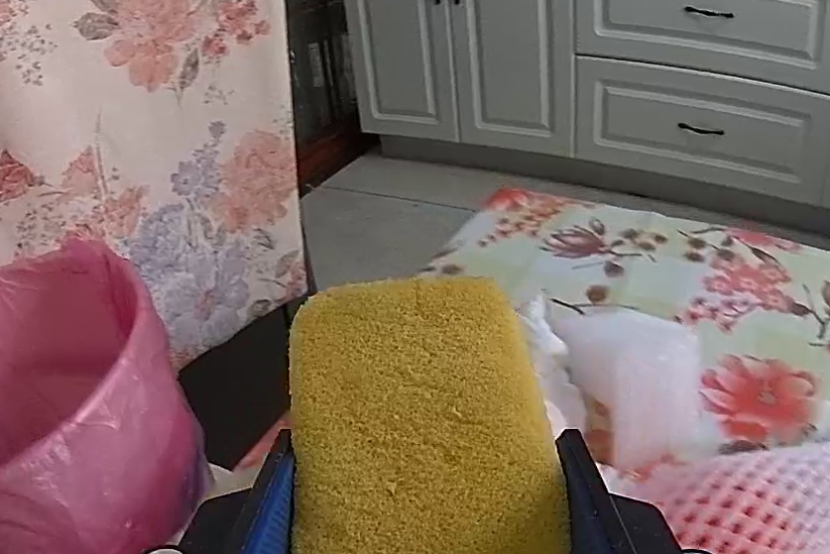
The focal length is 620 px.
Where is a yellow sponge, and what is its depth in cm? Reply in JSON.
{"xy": [432, 505], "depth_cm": 10.2}
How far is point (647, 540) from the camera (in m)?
0.084
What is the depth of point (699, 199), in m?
1.652
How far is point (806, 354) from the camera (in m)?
0.345
